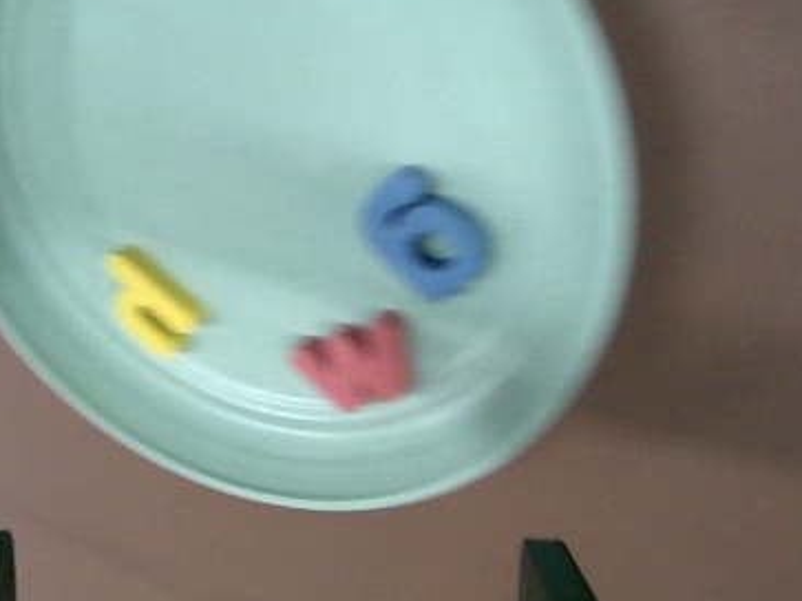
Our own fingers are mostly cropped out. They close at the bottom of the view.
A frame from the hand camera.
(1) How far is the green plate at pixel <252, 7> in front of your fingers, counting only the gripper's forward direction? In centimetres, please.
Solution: Still 5.9 centimetres.
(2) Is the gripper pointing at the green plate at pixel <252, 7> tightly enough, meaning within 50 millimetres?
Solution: Nope.
